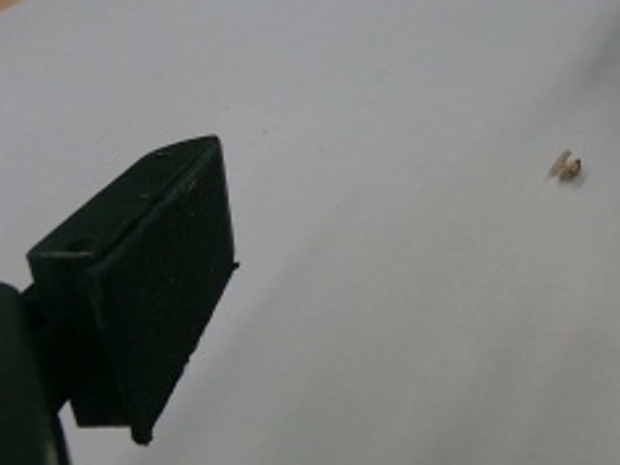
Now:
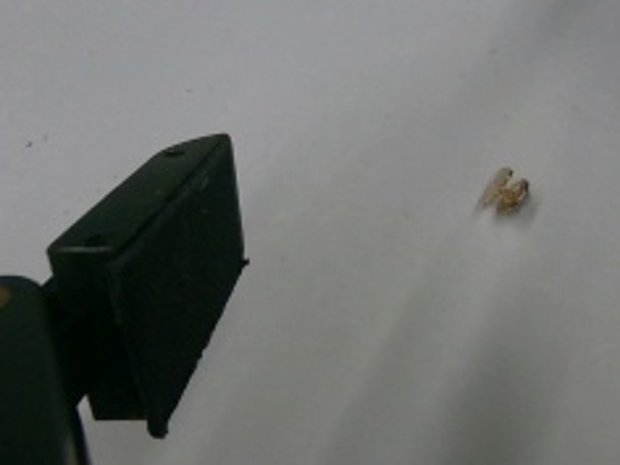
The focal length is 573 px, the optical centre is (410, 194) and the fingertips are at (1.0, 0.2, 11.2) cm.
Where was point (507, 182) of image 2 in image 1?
[567, 159]
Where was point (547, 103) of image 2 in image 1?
[591, 119]
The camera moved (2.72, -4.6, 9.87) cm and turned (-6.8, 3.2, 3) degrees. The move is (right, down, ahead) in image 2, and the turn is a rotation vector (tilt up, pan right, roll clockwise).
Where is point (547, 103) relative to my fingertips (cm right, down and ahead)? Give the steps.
Same point in image 1: (591, 119)
Lens distortion: small
Without the rotation = (591, 119) rotated by (6.8, -3.2, -3) degrees = (554, 41)
Shift in y = 41 − 103 = -62 px
Pixels from centre = 41 − 194 = -153 px
Depth = (focal length × move down − pixels from centre × move ahead) / shift = (573 × (-4.6) − (-153) × 9.87) / (-62) = (-2635.8 − (-1510.11)) / (-62) = -1125.69 / (-62) = 18.2 cm
Right of the camera = (x − centre x) × depth / focal length = (547 − 410) × 18.2 / 573 = 4.4 cm
Down from the camera = (y − centre y) × depth / focal length = (103 − 194) × 18.2 / 573 = -2.9 cm
Offset = (right, down, depth) − fingertips = (4.4, -2.9, 18.2) − (1.0, 0.2, 11.2) = (3.4, -3.1, 7.0) cm
Between the fingers? no
